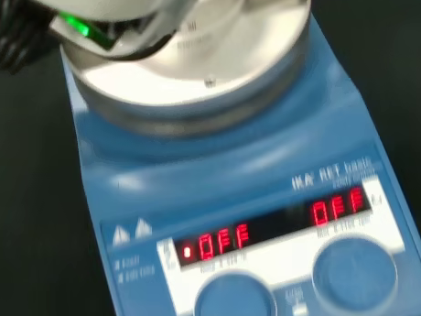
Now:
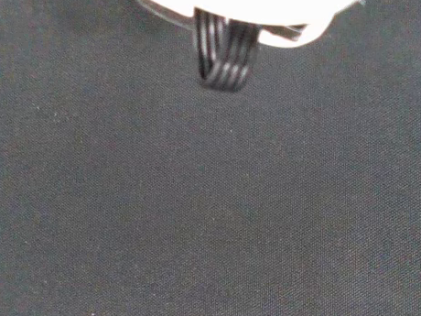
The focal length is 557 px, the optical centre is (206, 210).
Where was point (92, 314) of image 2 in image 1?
out of view
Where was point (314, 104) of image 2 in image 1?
out of view
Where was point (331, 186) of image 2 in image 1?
out of view
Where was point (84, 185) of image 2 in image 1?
out of view
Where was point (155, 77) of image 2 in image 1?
out of view
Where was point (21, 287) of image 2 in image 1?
out of view
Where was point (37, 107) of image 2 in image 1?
out of view
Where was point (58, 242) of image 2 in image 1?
out of view
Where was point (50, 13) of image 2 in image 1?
out of view
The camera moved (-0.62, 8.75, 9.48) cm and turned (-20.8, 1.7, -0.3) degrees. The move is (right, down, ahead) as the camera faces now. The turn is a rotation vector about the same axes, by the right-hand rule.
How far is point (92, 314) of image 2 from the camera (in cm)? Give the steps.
Match in image 1: out of view, so can't triangulate
Depth by eye ≈ 20.4 cm
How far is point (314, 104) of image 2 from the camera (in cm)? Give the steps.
Match in image 1: out of view, so can't triangulate
Depth by eye ≈ 20.7 cm
